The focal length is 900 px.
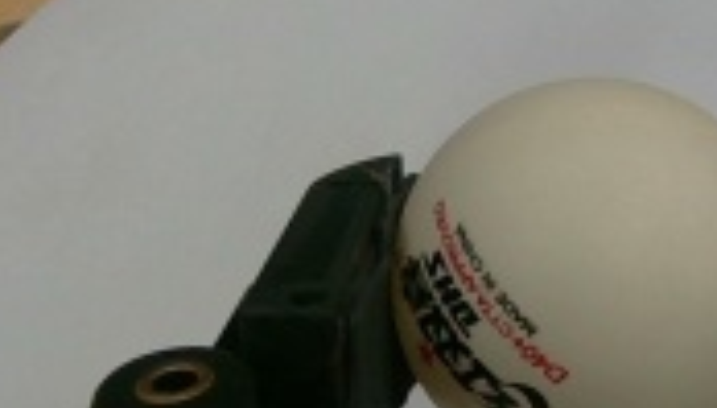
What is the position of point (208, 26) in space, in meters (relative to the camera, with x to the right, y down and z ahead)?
(-0.056, -0.068, 0.357)

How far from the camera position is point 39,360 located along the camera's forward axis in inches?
11.21

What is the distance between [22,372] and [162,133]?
9.3 cm

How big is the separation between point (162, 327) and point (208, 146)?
7.0cm

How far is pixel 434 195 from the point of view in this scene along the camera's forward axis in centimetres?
8.8

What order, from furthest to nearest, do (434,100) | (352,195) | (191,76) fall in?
(191,76), (434,100), (352,195)

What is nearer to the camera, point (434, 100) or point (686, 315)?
point (686, 315)

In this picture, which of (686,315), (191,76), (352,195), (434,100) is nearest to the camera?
(686,315)

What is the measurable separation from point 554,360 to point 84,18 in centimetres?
32.9

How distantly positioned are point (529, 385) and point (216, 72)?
278 mm

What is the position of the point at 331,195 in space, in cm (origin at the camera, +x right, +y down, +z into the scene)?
(-0.2, -0.1, 9.7)

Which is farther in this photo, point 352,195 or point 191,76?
point 191,76

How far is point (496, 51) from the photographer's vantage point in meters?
0.326

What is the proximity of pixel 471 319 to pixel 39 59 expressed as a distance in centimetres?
31.4

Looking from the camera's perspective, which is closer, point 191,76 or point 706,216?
point 706,216

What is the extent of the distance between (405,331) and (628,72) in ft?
0.810

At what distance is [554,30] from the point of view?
12.89 inches

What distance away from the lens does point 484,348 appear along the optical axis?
0.082 m

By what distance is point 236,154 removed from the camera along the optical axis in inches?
12.51

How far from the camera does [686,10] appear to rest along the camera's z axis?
32.4cm

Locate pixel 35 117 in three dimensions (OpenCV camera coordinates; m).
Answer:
(-0.114, -0.031, 0.343)

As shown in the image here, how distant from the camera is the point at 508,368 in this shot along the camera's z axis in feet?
0.262

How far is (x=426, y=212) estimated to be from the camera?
88 mm
